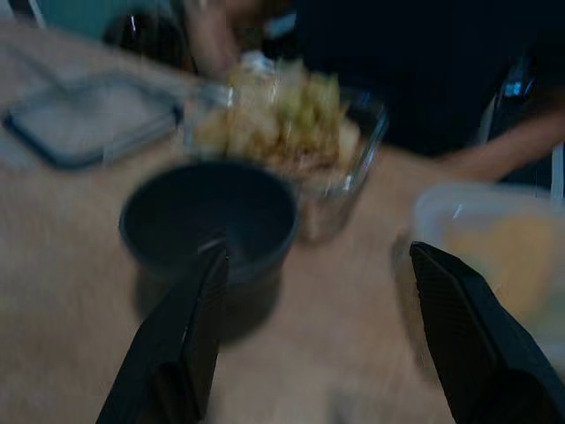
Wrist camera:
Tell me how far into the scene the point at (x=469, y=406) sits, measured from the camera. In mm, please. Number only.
72

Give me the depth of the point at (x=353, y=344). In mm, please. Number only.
206

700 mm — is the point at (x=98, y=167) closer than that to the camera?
yes

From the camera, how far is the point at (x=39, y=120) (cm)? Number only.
35.0

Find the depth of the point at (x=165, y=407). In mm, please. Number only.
64

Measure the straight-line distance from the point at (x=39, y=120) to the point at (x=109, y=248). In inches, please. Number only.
7.6

